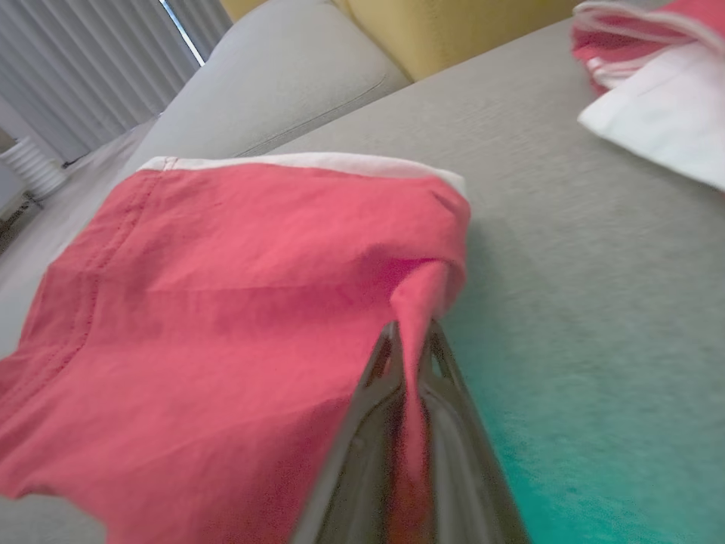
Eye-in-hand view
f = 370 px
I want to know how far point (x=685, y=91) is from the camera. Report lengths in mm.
141 millimetres.
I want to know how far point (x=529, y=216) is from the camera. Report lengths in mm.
158 millimetres.
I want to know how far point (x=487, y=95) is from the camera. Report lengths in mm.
255 millimetres.
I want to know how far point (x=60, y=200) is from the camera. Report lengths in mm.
2710 millimetres.
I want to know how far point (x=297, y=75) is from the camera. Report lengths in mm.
630 millimetres.
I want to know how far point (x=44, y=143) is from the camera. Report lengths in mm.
3542 millimetres.
